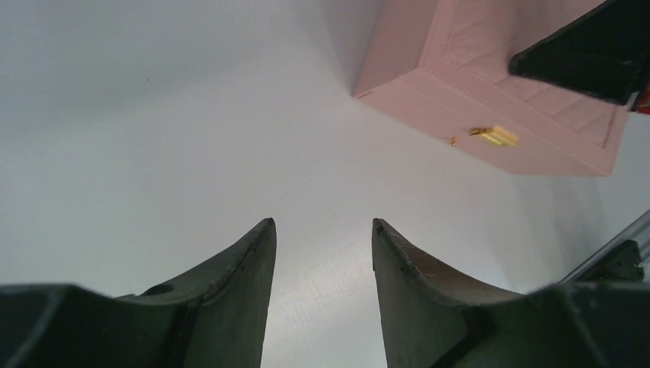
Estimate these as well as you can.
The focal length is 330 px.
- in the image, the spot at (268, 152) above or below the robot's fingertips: Above
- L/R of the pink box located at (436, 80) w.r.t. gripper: Right
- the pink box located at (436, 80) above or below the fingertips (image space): Above
